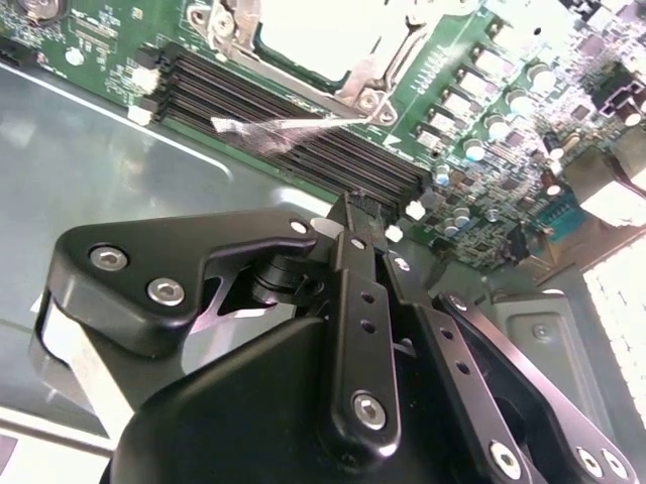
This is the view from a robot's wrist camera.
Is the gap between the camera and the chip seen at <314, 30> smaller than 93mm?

no

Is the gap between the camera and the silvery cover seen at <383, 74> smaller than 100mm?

no

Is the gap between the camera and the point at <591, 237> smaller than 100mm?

no

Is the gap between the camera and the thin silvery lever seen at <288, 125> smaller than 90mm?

no

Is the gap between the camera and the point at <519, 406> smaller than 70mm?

no

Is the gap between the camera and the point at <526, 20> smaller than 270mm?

yes

